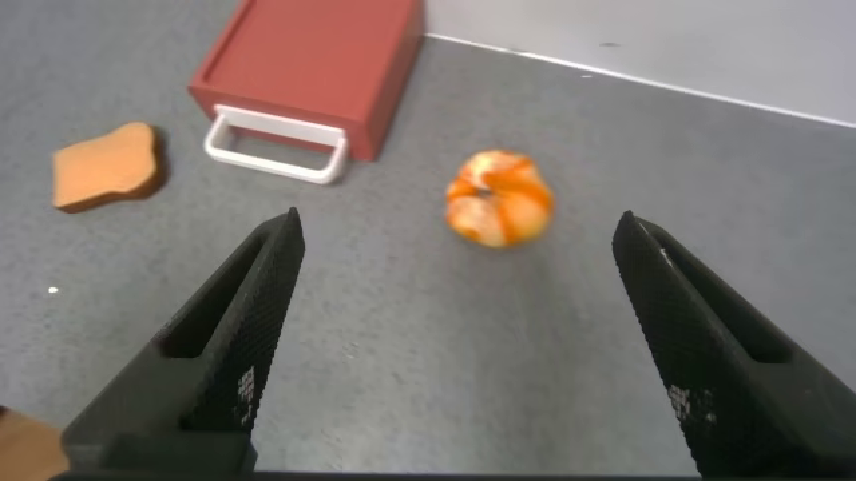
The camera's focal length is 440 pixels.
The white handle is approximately 6.0 cm in width.
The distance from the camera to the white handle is 45.9 cm.
